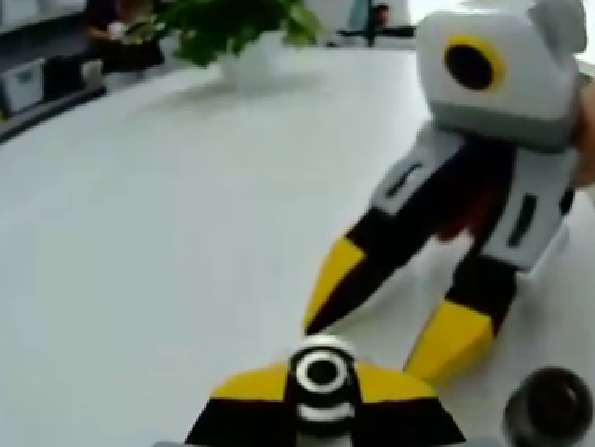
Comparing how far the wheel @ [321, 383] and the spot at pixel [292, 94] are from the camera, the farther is the spot at pixel [292, 94].
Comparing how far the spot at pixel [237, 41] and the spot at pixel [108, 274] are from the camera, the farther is the spot at pixel [237, 41].
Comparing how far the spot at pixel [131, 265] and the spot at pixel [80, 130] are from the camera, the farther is the spot at pixel [80, 130].
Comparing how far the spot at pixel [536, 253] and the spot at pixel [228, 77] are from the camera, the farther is the spot at pixel [228, 77].
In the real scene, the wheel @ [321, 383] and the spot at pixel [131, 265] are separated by 0.158 metres, point to point.
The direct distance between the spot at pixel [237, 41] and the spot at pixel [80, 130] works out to 0.364 metres.
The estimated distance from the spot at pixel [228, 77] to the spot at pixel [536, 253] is 0.697 metres.
